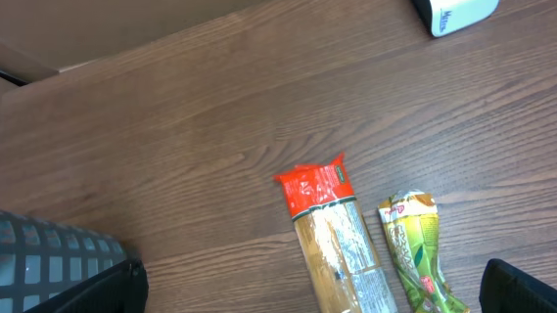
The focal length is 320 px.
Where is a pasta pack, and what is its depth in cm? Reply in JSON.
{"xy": [336, 251], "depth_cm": 35.0}
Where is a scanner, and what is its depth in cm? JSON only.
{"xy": [454, 5], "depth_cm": 39.1}
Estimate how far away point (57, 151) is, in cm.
54.1
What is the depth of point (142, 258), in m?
0.447
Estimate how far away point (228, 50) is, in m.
0.517
